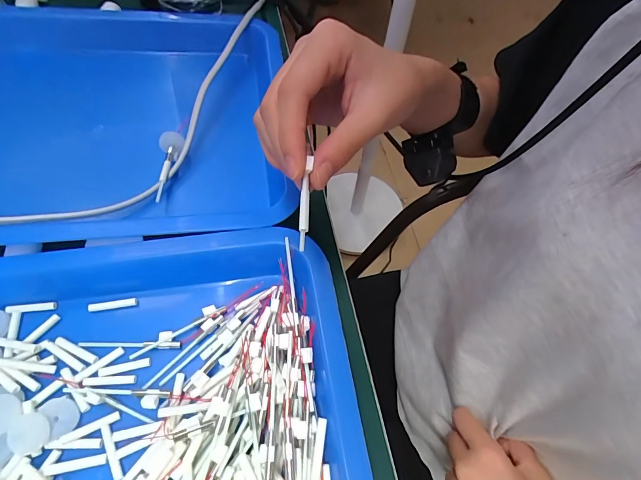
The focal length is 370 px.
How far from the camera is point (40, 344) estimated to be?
0.226 meters

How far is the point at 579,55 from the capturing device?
0.809ft

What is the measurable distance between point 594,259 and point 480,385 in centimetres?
16.7

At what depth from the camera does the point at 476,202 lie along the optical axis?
361 mm

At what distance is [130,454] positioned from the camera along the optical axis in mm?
203

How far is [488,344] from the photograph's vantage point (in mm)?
310

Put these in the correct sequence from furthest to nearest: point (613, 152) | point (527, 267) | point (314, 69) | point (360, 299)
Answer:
point (360, 299)
point (527, 267)
point (613, 152)
point (314, 69)

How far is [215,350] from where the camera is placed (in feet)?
0.762

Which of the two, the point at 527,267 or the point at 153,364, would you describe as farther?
the point at 527,267

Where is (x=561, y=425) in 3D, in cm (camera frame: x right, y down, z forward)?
(16.3, 12.6, 25.6)

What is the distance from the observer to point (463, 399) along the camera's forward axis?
1.136 ft

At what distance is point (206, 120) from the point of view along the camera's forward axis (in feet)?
1.082

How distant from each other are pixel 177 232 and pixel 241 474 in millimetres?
147

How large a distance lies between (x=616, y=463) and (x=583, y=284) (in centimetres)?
10.2

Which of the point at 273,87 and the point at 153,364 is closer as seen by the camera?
the point at 273,87

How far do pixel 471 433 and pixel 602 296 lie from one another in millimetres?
165

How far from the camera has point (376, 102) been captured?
0.207 m

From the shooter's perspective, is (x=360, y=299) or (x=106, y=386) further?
(x=360, y=299)

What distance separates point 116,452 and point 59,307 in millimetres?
104

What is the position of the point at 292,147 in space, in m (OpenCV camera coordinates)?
(-0.014, -0.046, 0.182)

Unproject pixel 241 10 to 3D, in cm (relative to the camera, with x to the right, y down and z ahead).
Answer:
(-9.9, -28.5, 45.4)

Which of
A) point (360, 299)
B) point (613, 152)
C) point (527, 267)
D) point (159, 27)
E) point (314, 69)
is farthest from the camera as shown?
point (360, 299)

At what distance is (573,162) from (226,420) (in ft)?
0.846
